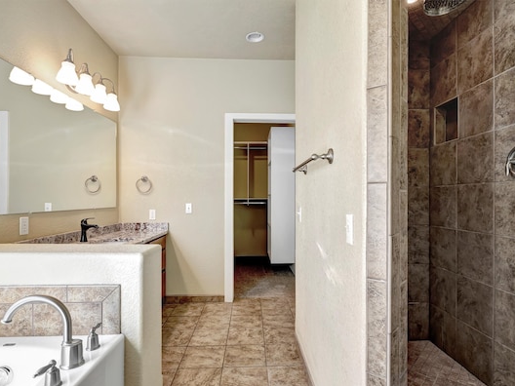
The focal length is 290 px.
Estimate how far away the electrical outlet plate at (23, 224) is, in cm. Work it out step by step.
Edge pixels: (24, 216), (24, 235)
True size ≈ 12.6 cm
Apparent size = 235 - 216 = 19 px
Depth = focal length * true size / apparent size = 290 * 12.6 / 19 = 192.3 cm
